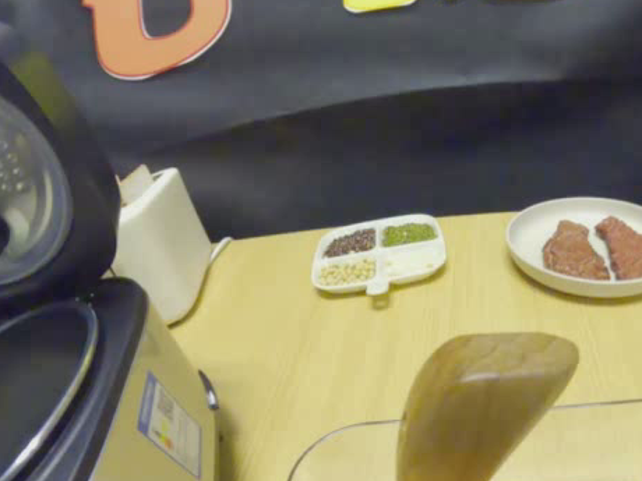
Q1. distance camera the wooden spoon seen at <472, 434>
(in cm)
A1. 7.6 centimetres

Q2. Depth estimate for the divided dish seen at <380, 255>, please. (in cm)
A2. 52.7 centimetres

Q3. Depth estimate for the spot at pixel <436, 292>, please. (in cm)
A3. 45.1 centimetres

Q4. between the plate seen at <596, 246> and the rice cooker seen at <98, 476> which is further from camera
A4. the plate

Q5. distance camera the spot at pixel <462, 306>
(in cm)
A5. 41.7 centimetres

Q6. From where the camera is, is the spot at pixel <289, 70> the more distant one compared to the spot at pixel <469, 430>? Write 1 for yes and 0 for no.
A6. 1

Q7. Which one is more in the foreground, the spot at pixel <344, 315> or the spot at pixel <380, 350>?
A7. the spot at pixel <380, 350>

